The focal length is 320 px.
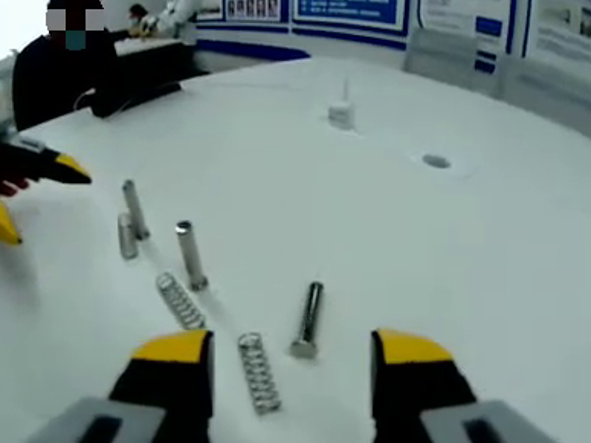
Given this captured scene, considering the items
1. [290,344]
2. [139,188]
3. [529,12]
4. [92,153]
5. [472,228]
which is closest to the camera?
[290,344]

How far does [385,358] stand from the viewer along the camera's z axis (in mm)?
90

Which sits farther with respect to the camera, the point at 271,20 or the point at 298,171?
the point at 271,20

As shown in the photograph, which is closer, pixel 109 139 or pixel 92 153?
pixel 92 153

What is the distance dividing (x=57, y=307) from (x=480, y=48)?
221.4 cm

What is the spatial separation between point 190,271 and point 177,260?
4.0 centimetres

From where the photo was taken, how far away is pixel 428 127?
0.522 metres

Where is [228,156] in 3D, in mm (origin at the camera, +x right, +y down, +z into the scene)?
(-89, -84, 411)

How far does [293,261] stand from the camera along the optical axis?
0.863 ft

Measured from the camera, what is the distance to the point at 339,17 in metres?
2.182

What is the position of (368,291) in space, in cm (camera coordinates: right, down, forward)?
(5.5, 5.4, 23.8)

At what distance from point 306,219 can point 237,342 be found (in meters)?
0.144

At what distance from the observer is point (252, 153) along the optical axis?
41.9 cm

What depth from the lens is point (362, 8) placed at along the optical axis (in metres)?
2.001

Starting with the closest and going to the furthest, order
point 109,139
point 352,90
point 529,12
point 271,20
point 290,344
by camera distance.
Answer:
point 290,344 < point 109,139 < point 352,90 < point 529,12 < point 271,20

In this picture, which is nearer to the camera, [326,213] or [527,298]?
[527,298]

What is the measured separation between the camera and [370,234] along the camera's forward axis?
11.47 inches

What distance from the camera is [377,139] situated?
0.467 metres

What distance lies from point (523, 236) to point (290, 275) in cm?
25.0

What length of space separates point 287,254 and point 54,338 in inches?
8.06

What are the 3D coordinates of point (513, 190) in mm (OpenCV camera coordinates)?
(291, -33, 357)

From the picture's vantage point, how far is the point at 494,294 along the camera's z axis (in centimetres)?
22.7

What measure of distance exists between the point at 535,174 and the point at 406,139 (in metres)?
0.221
